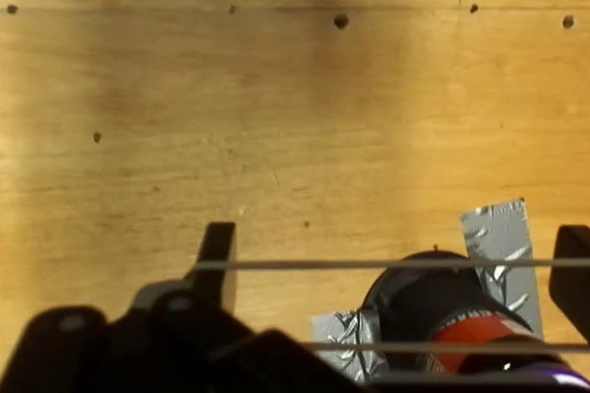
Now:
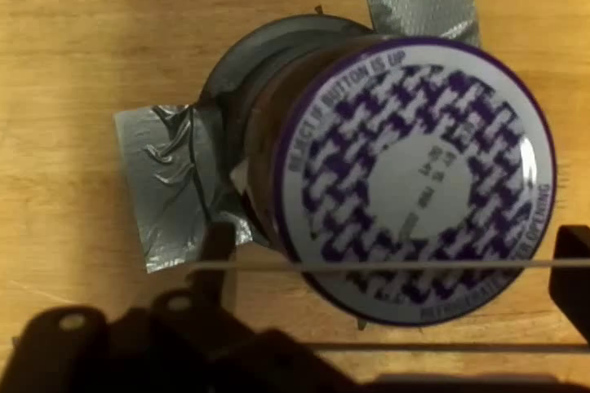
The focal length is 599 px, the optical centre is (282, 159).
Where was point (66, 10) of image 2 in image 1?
[284, 258]
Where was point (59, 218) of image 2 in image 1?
hidden
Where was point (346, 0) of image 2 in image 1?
[452, 240]
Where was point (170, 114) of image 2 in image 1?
[345, 316]
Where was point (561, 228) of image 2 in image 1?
on the gripper
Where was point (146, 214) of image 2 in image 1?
hidden
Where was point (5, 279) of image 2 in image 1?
out of view
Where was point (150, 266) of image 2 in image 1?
out of view
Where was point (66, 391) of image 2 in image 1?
on the gripper
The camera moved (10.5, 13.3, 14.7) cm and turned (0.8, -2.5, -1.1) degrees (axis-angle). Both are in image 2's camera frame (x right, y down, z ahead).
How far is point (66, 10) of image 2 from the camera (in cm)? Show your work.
In image 1: (284, 258)
Lens distortion: small
Without the rotation = (284, 258) rotated by (-0.8, 2.5, 1.1) degrees = (308, 267)
Disparity in y = 267 - 10 = 257 px
Pixels from centre = 267 - 159 = 108 px
Depth = (focal length * move down - pixels from centre * move ahead) / disparity = (599 * 13.3 - 108 * 14.7) / 257 = (7966.7 - 1587.6) / 257 = 6379.1 / 257 = 24.8 cm
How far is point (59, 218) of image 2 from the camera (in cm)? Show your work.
In image 1: hidden, so can't triangulate
Depth ≈ 25.7 cm
